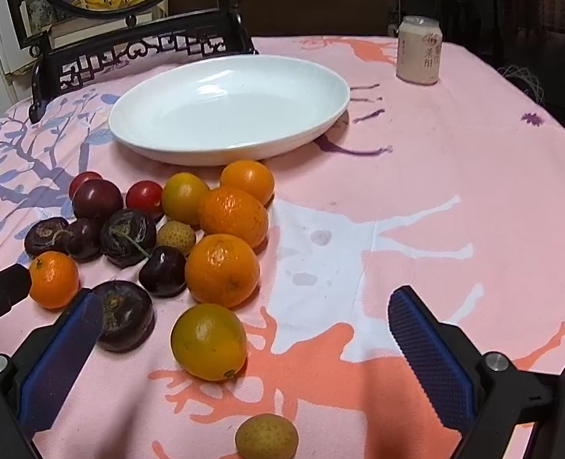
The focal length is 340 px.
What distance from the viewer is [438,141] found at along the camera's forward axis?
30.7cm

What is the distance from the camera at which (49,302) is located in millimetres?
174

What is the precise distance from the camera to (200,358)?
0.14m

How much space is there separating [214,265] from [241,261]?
0.56 inches

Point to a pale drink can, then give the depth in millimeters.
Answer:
[419,50], 390 millimeters

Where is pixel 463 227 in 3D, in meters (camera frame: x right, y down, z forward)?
(0.131, 0.001, 0.223)

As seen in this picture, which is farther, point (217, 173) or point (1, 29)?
point (1, 29)

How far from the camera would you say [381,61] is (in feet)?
1.62

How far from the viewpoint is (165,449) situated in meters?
0.13

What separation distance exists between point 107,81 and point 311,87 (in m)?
0.37

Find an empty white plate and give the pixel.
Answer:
(231, 109)

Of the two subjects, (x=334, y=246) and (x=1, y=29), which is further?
(x=1, y=29)

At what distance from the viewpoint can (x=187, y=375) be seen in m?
0.16

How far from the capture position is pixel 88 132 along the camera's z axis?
0.37 meters

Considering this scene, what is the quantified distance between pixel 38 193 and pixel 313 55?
0.47 metres

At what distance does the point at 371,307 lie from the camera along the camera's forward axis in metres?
0.19

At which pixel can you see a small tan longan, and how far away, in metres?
(267,440), 0.119 metres

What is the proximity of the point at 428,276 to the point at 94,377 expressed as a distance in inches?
7.93

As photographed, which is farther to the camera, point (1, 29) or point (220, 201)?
point (1, 29)

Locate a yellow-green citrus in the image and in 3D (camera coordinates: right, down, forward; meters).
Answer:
(210, 343), at (-0.031, 0.051, 0.143)

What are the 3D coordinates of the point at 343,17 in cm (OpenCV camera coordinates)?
(23.4, -73.8, 102.7)
